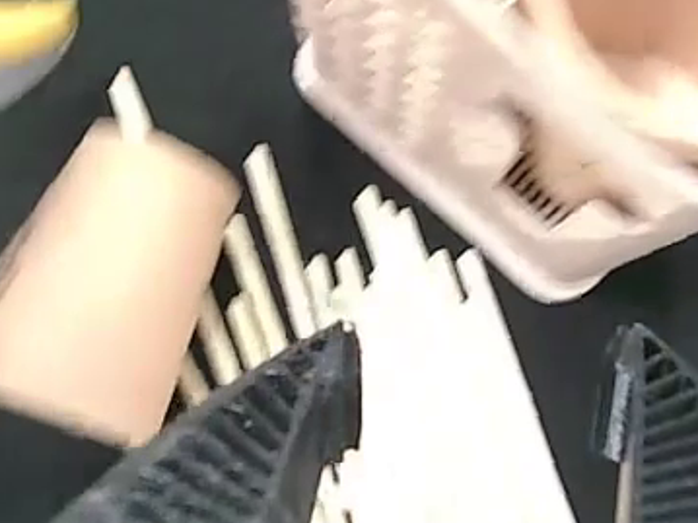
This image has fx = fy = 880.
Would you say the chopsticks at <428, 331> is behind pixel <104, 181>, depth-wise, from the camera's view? yes
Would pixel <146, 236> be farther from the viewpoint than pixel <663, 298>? no
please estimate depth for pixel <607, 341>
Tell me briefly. Approximately 12.6 in.
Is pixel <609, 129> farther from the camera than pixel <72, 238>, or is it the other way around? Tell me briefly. My answer is pixel <72, 238>.
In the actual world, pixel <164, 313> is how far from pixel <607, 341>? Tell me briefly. Close to 6.2 in.
